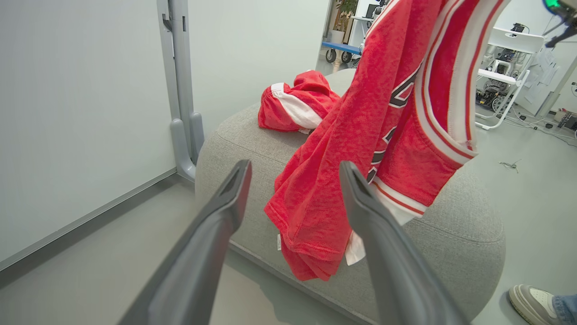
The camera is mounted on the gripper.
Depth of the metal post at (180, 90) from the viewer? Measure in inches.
I'd estimate 23.1 in.

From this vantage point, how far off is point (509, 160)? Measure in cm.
The camera is 132.6 cm from point (509, 160).

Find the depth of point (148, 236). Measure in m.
Around 0.524 m.

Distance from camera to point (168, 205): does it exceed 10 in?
yep

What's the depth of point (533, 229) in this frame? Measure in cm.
I'd estimate 75.8 cm.

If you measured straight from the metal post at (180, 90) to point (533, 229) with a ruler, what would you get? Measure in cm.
Roughly 128.2 cm in a straight line.

